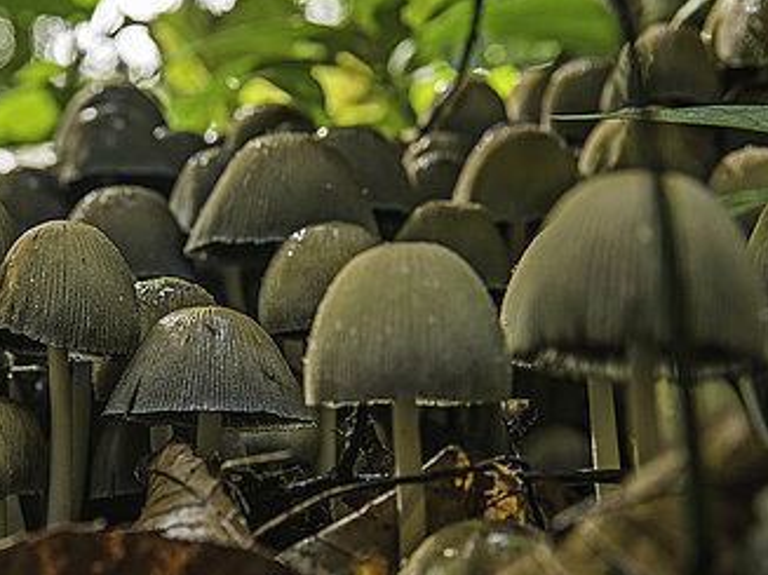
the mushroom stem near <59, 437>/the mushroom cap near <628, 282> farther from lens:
mushroom stem
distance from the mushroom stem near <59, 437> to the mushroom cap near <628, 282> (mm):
123
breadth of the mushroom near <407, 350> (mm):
25
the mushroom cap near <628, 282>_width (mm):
27
